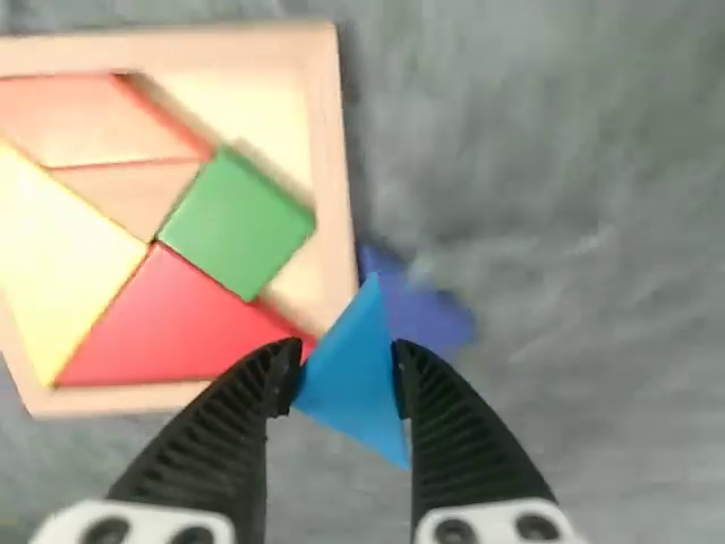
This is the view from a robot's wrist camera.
If the green square at [236, 224] were nudged slightly to the right from the camera's view, would the green square at [236, 224] and the blue triangle at [357, 363] end up further apart or closer together?
Answer: Closer together.
Which sideways nudge to the blue triangle at [357, 363] is the risky one with the green square at [236, 224] nearby, right or left from the camera's view?
Answer: Left.
Ranking the objects by how close they appear to the image's bottom edge, closest first, does the blue triangle at [357, 363] rank above the green square at [236, 224]?
Answer: Yes.
